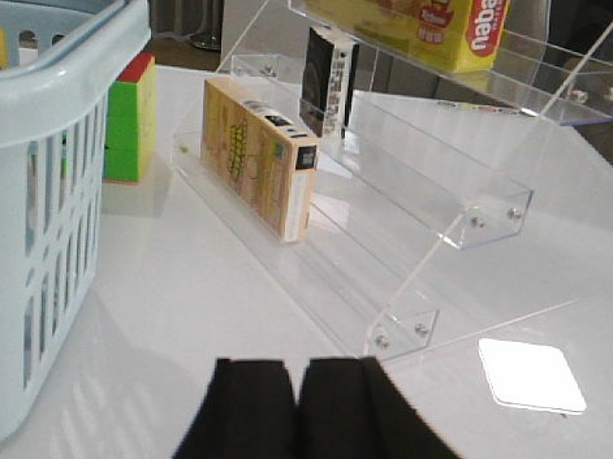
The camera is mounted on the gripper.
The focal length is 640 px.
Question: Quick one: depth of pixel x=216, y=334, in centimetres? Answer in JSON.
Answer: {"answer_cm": 39.6}

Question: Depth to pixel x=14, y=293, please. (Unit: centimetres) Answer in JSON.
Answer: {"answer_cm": 25.6}

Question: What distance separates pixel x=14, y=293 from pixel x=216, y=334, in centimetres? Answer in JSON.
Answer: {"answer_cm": 15.8}

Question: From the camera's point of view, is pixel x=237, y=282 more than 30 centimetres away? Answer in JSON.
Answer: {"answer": true}

